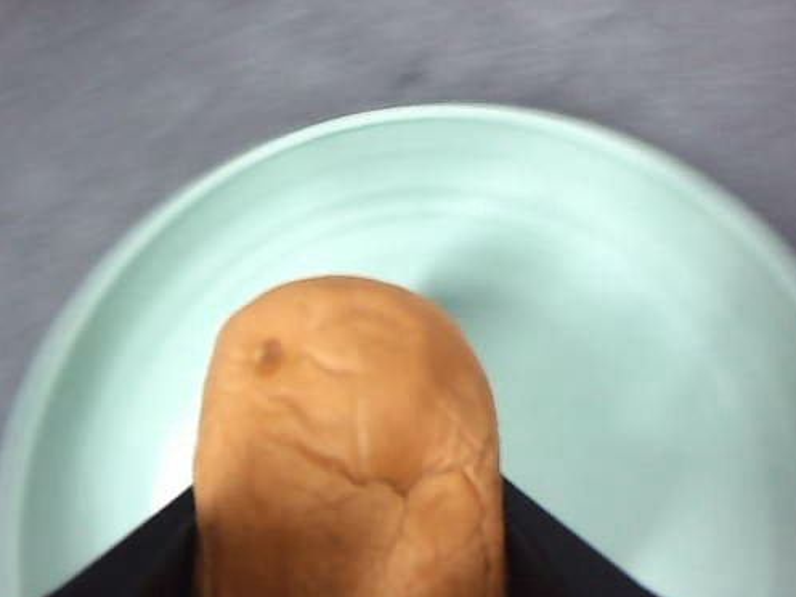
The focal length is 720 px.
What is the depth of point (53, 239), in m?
0.214
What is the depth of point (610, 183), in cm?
17.6
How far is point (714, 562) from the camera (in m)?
0.171
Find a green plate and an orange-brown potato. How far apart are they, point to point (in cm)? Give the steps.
Green plate: at (655, 339), depth ~ 18.0 cm
Orange-brown potato: at (349, 596), depth ~ 9.5 cm
Difference across the image ~ 8.2 cm
Depth difference = 18.0 - 9.5 = 8.5 cm
Distance = sqrt(difference across the image**2 + depth difference**2) = sqrt(8.2**2 + 8.5**2) = 11.8 cm
